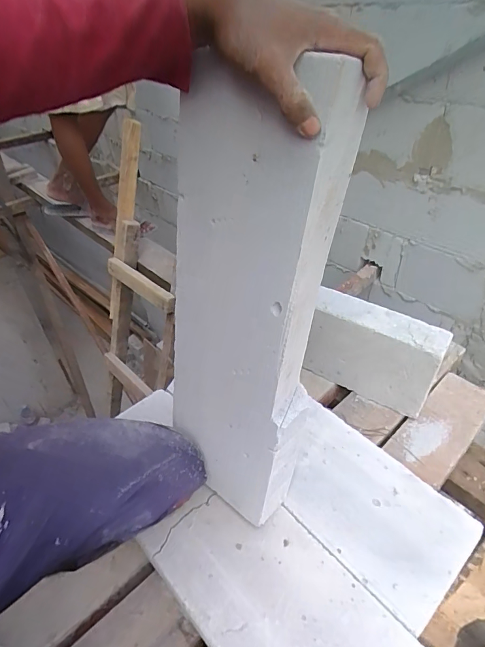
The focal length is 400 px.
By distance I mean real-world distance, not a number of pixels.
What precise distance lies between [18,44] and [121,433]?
447mm

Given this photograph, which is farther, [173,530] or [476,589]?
[476,589]

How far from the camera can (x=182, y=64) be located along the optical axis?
1.167ft

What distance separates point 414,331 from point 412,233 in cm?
63.1

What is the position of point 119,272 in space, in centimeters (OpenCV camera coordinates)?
(-42.1, -17.3, 137.5)

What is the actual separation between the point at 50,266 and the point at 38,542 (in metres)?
1.94

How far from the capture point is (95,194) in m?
1.52

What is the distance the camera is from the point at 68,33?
0.31m

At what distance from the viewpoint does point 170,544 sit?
2.000ft

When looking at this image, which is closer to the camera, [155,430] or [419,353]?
[155,430]

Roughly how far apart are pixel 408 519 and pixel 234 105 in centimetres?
62.3

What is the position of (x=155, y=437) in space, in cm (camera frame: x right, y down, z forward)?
(-12.4, 16.3, 57.5)

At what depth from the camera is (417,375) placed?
77.1cm

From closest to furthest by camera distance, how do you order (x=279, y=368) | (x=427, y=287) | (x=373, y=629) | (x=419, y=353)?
(x=279, y=368)
(x=373, y=629)
(x=419, y=353)
(x=427, y=287)

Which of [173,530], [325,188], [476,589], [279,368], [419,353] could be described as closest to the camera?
[325,188]

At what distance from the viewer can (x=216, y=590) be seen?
0.56m

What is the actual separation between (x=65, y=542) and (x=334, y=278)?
1269 mm

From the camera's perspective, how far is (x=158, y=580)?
634 mm

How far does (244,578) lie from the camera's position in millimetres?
573

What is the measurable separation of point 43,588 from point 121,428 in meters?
0.30

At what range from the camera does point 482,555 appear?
5.586 ft

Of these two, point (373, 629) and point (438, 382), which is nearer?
point (373, 629)

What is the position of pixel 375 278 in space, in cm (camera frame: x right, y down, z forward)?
(48.5, -16.6, 146.6)
